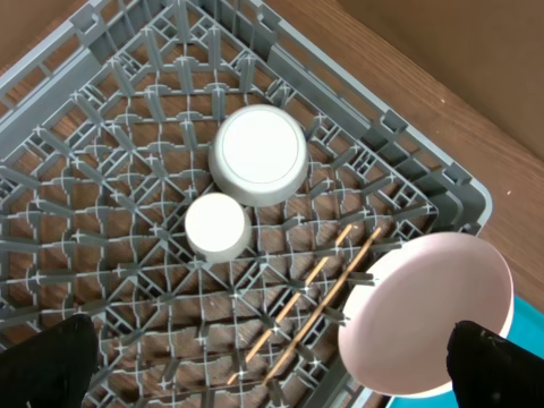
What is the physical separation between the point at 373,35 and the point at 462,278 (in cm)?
37.8

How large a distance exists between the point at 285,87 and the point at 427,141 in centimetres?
19.0

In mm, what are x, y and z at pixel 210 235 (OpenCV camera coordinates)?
(-60, 30, 357)

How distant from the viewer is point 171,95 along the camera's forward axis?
48.7cm

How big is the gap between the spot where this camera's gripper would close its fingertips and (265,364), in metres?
0.375

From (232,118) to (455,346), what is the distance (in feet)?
1.122

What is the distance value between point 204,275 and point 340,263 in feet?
0.561

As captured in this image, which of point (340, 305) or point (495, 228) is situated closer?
point (340, 305)

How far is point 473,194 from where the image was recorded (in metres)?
0.430

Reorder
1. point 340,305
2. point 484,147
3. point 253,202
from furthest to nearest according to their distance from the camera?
point 484,147 → point 340,305 → point 253,202

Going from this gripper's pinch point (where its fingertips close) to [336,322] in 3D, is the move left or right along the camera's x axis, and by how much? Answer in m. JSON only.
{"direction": "right", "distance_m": 0.073}

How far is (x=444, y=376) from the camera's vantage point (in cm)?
29.2

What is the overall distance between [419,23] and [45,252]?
0.559 metres

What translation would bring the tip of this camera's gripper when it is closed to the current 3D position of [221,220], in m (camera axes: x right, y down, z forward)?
(-0.049, -0.018, 0.264)

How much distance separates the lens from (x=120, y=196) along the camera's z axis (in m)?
0.443

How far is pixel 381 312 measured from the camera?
1.335ft

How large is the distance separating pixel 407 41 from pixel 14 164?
55.2 centimetres

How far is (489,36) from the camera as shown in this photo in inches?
17.48

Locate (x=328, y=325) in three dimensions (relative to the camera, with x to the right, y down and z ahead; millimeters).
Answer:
(69, 150, 452)

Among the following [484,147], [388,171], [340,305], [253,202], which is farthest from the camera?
[484,147]

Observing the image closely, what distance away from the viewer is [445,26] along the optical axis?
0.474 meters

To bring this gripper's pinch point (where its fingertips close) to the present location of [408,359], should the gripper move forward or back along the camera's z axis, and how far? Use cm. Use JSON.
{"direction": "forward", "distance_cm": 24.6}

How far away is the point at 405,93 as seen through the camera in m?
0.541

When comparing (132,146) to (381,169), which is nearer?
(132,146)

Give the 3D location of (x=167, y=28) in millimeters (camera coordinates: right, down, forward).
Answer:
(-142, -237, 498)

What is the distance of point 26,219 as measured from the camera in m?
0.434
